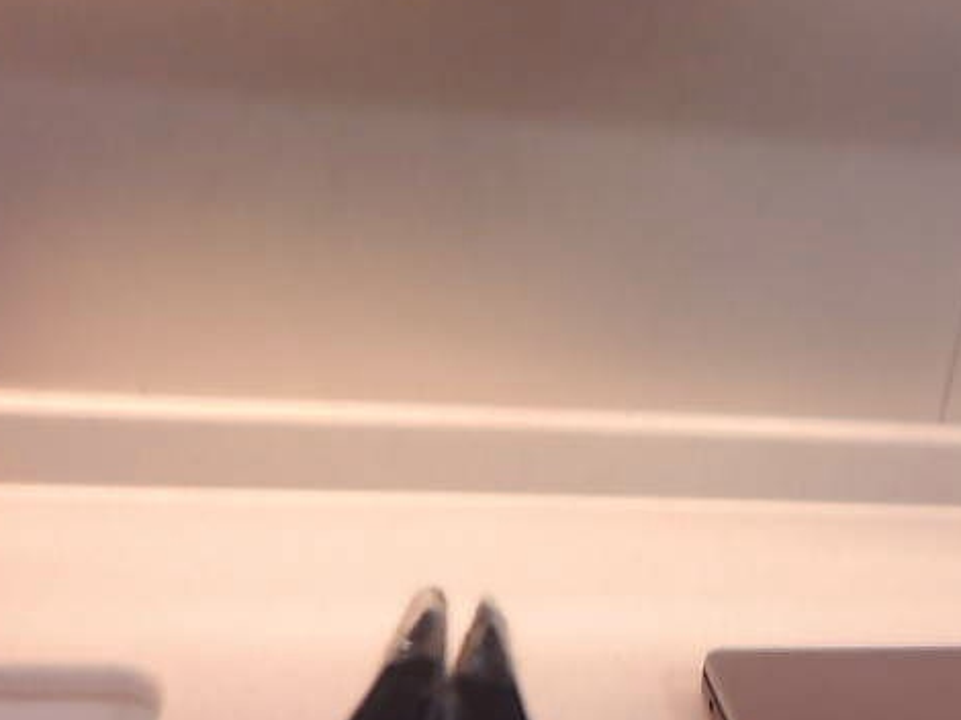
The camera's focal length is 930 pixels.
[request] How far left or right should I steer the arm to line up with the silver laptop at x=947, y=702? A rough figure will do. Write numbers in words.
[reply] right eighteen centimetres
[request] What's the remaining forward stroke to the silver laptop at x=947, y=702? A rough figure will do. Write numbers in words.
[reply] nineteen centimetres
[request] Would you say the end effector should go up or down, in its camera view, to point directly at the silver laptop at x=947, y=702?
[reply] down
